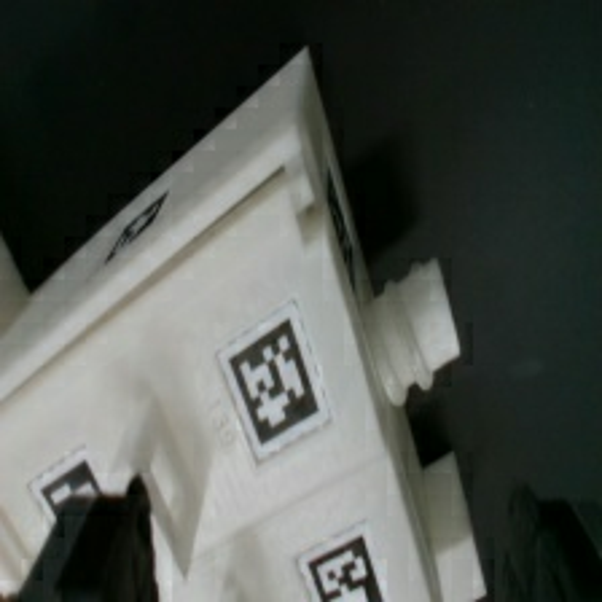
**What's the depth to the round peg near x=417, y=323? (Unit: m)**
Approx. 0.136 m

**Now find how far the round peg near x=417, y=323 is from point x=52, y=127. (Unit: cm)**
Approx. 14.2 cm

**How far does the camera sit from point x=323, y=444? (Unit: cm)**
Approx. 12.6 cm

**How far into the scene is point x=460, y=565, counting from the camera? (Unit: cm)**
Approx. 17.5 cm

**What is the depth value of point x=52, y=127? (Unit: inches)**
Approx. 6.4 in

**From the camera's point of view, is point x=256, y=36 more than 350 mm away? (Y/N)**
N

